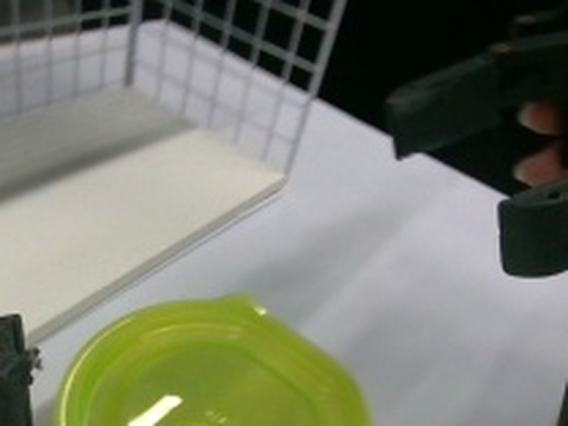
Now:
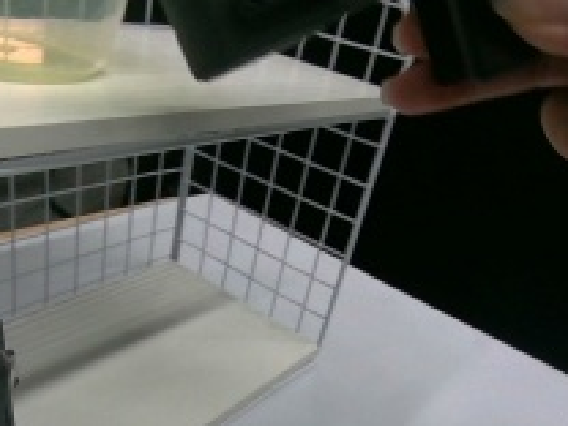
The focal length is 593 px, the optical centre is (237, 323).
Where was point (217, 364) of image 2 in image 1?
[179, 190]
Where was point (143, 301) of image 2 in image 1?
[96, 126]
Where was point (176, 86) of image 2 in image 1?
out of view
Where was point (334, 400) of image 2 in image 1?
[302, 229]
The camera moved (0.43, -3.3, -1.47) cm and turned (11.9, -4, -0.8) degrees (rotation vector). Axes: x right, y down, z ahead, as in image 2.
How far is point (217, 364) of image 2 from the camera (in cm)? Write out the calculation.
Match in image 1: (179, 190)
Lens distortion: small
Corrected for the turn = (179, 190) rotated by (-11.9, 4, 0.8) degrees = (223, 315)
Shift in y = 315 - 364 = -49 px
Pixels from centre = 315 - 323 = -8 px
Depth = (focal length * move down - pixels from centre * move ahead) / shift = (593 * (-3.3) - (-8) * (-1.47)) / (-49) = (-1956.9 - 11.76) / (-49) = -1968.66 / (-49) = 40.2 cm
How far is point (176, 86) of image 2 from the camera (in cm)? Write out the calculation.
Match in image 1: out of view, so can't triangulate
Estimated depth ~ 25.0 cm
